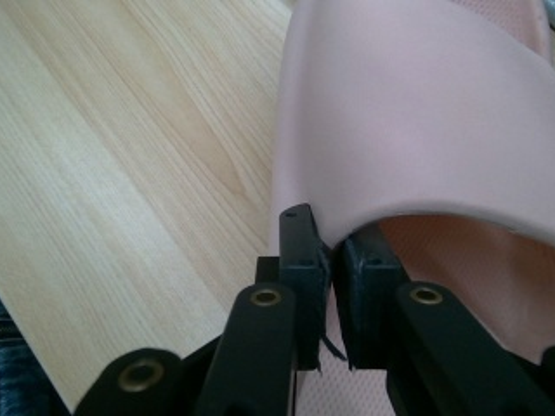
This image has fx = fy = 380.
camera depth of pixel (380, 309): 7.3 cm
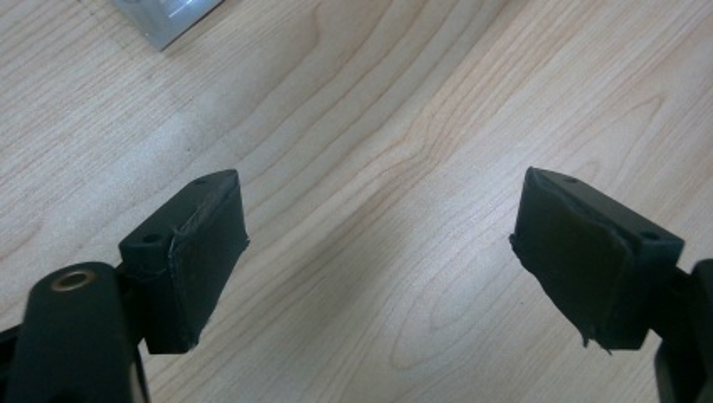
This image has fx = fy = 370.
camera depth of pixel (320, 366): 13.8 cm
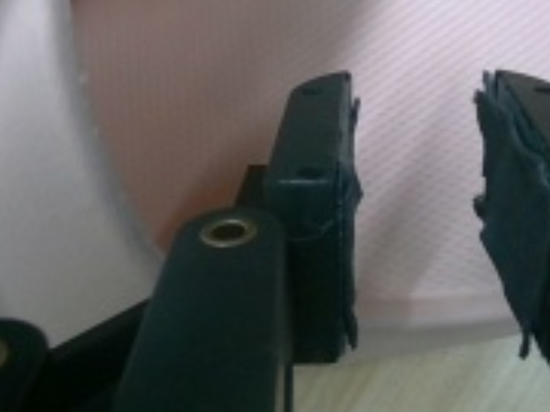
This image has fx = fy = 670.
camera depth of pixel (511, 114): 9.8 cm
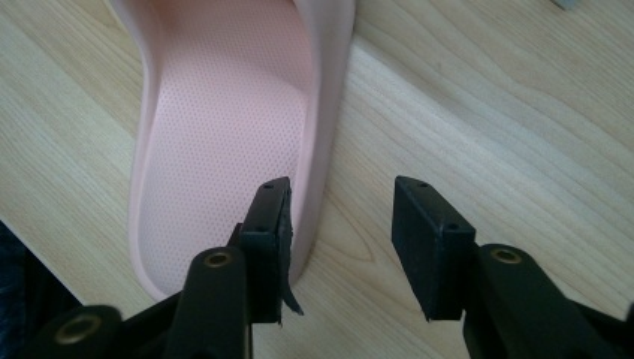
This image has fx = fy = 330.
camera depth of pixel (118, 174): 17.7 cm
